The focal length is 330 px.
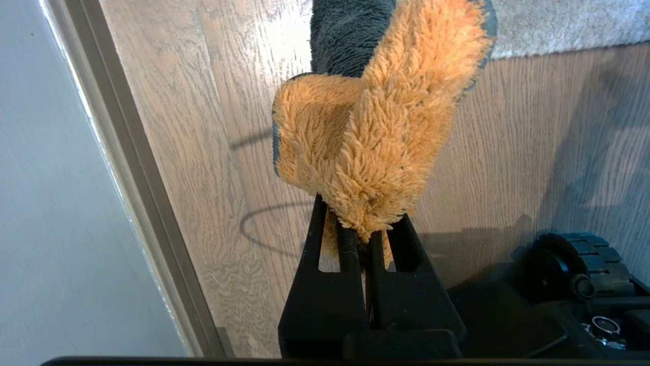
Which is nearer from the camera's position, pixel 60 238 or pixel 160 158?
pixel 60 238

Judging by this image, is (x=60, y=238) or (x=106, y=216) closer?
(x=60, y=238)

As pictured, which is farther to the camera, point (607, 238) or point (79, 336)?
point (607, 238)

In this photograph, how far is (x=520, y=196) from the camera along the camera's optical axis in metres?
0.50

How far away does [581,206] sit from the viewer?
0.51 meters

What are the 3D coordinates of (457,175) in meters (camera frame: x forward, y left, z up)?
(0.490, -0.195, 0.022)

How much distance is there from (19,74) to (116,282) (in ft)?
0.79

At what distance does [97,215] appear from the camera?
1.262 ft

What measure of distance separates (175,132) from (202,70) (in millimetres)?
95

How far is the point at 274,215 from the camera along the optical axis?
1.702 ft

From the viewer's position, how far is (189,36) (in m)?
0.41

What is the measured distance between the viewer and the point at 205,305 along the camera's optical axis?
584 millimetres

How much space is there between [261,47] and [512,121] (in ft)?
1.15

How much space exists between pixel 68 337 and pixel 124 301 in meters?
0.08

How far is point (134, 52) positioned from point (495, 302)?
1.954 feet

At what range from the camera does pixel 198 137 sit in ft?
1.53

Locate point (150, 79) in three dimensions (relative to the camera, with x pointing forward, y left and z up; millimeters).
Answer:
(432, 229, 144)

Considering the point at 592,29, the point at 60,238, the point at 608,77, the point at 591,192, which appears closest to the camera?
the point at 60,238

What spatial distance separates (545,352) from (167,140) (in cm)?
52.0

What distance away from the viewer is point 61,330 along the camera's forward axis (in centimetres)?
32.7

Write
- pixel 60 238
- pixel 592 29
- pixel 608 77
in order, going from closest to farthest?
1. pixel 60 238
2. pixel 592 29
3. pixel 608 77

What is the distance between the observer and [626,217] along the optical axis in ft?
1.69

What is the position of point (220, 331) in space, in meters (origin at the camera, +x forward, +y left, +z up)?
(0.620, 0.195, -0.264)
